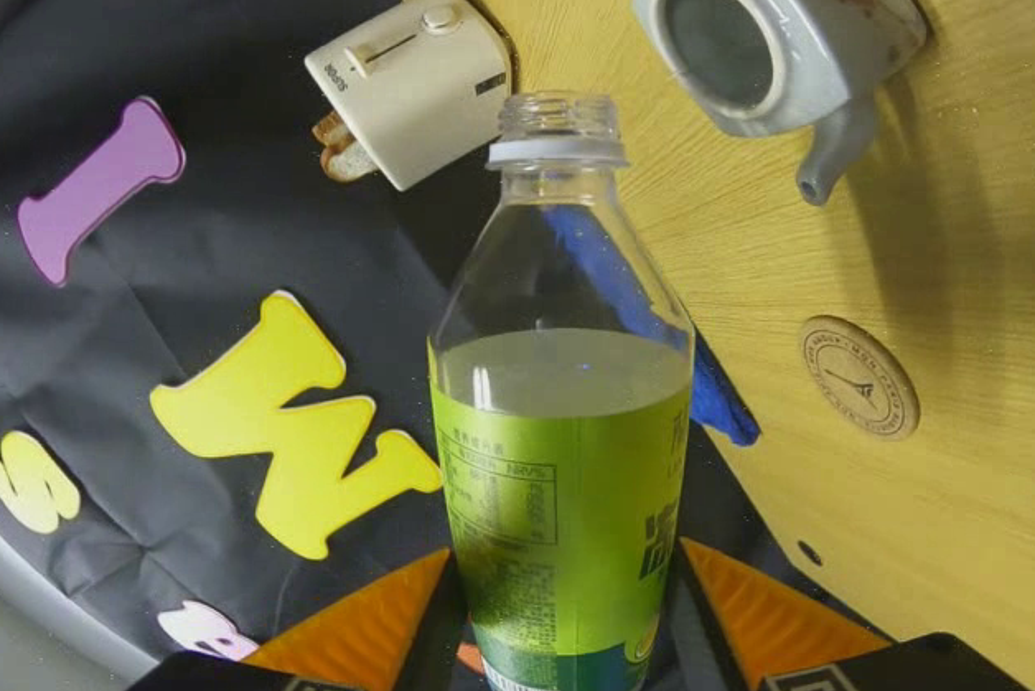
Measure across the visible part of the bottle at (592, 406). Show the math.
Actual size ≈ 5.0 cm
Edges: (434, 406), (688, 406)
Size in pixels = 688 - 434 = 254 px
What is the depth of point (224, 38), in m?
0.487
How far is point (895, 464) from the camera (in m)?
0.282
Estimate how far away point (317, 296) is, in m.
0.588
